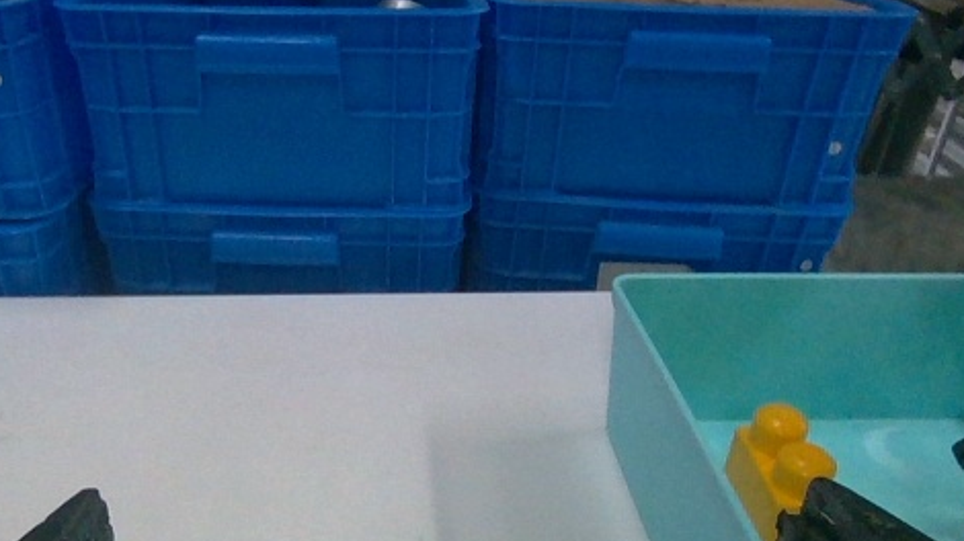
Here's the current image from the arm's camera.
To grab the blue box at (x=673, y=478), do I steer left or right? Answer in JSON. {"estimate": "right"}
What's the remaining forward stroke to the blue box at (x=673, y=478) in inches? Answer in JSON. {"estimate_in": 8.1}
